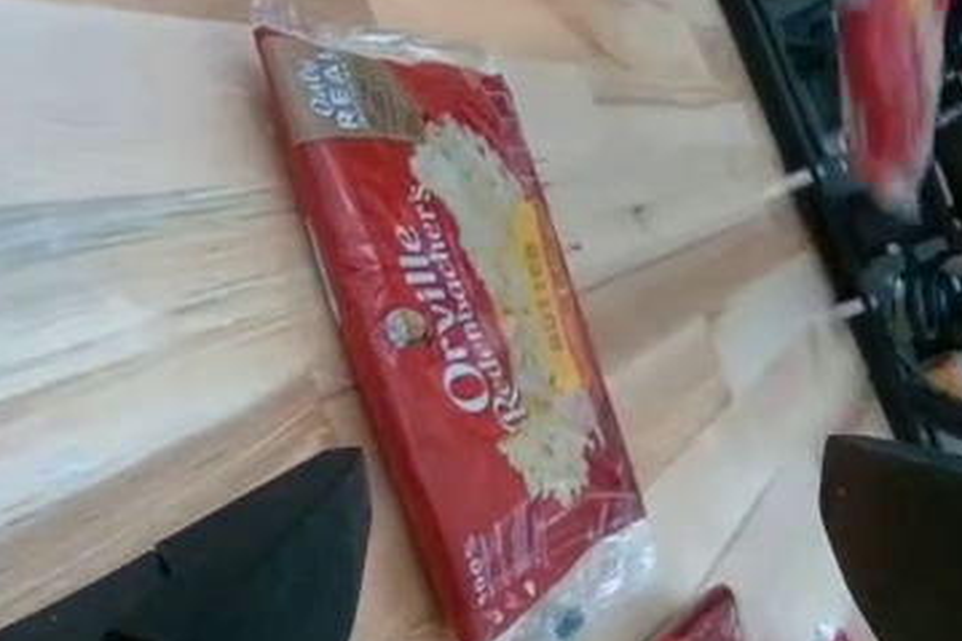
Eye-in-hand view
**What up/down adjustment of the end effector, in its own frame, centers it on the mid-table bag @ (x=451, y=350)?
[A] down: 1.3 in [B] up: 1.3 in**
A

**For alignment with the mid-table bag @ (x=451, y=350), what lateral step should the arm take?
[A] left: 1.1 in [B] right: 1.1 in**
A

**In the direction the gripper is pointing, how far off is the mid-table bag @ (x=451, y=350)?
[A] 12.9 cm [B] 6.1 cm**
A

